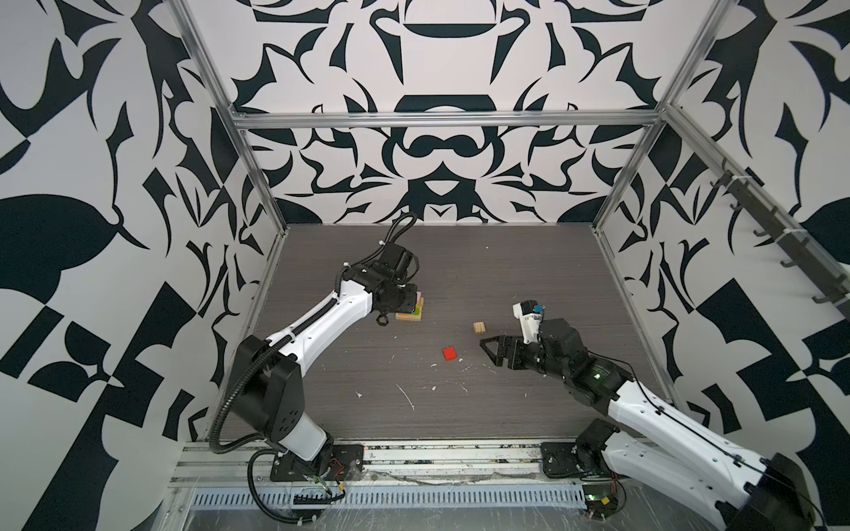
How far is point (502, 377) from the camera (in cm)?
87.7
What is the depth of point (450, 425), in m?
0.811
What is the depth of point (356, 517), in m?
0.692
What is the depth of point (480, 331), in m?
0.952
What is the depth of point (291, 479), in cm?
72.9
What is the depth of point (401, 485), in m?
0.727
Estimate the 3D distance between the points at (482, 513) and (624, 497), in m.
0.299
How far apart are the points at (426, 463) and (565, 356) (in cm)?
41.5
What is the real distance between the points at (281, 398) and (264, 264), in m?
0.860
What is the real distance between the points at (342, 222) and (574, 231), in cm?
86.4
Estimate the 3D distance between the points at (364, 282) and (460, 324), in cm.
45.5
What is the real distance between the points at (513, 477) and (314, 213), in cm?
102.0
